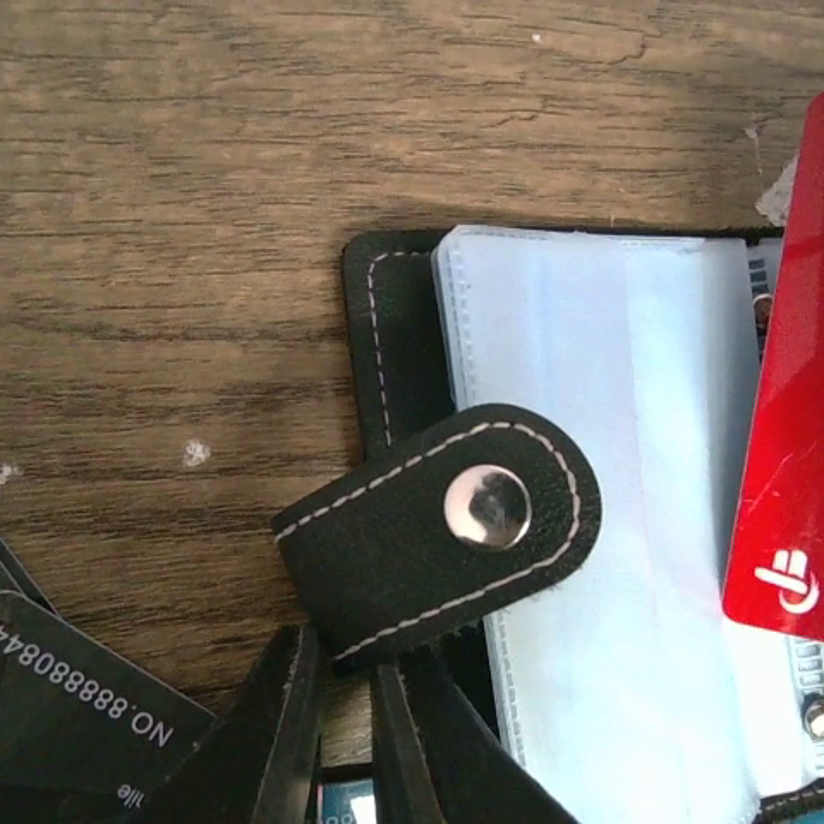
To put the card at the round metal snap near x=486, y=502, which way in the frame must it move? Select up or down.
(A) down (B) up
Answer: (B)
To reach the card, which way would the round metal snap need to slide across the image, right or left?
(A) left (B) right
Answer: (A)
